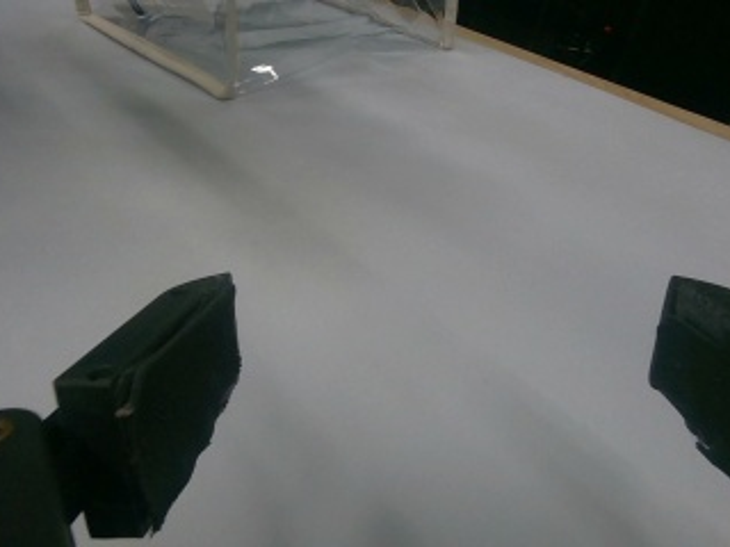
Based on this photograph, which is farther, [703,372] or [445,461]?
[445,461]

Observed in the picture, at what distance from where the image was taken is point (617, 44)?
5.277 feet

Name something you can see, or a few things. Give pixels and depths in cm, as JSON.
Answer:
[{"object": "bag", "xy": [254, 39], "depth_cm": 42.8}]

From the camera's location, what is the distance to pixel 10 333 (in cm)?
17.9

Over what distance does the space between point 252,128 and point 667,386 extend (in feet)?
0.91

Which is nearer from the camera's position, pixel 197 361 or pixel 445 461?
pixel 197 361

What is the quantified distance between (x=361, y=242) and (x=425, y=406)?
9.0cm

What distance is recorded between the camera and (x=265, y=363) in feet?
0.57

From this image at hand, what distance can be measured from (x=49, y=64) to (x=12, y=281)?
0.755 feet

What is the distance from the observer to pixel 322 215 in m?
0.24

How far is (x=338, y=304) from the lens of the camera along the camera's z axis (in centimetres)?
19.8

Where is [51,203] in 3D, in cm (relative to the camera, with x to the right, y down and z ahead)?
(-14.5, -3.2, 23.7)

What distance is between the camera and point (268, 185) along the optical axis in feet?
0.85

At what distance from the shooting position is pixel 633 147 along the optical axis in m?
0.33

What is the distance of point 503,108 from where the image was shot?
36.4 cm

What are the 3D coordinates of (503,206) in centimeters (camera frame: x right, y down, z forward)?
(7.4, -3.6, 26.1)

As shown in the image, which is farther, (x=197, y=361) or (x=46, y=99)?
(x=46, y=99)

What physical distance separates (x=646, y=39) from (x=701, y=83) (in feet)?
0.74
